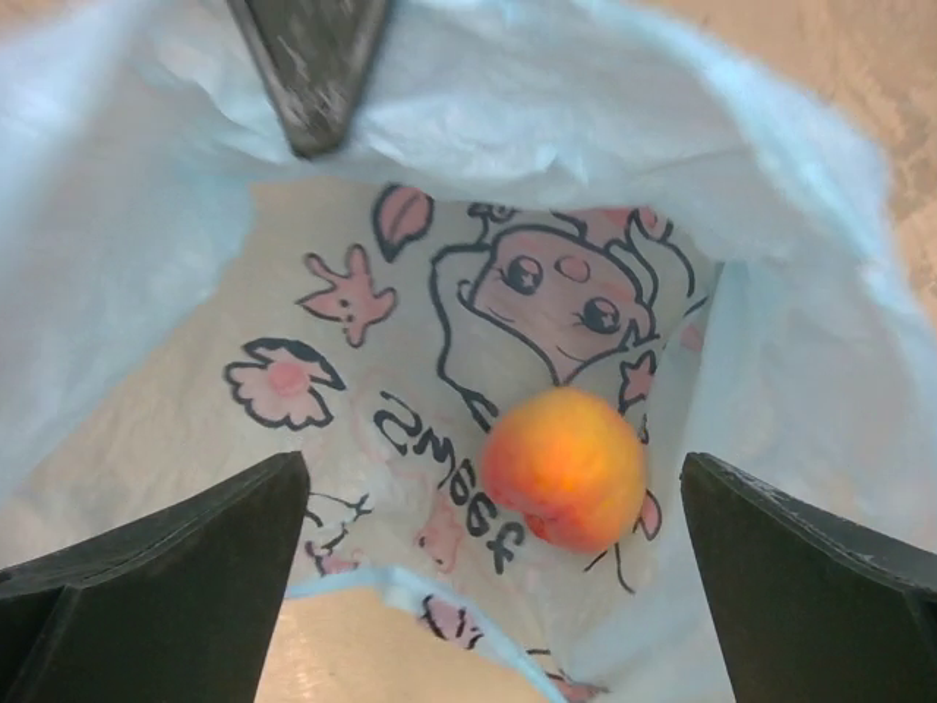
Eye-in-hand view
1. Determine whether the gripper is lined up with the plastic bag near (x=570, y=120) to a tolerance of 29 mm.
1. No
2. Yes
1. No
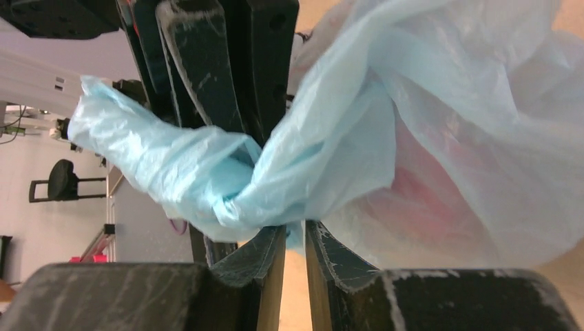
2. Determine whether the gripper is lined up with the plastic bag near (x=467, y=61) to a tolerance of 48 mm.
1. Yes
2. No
2. No
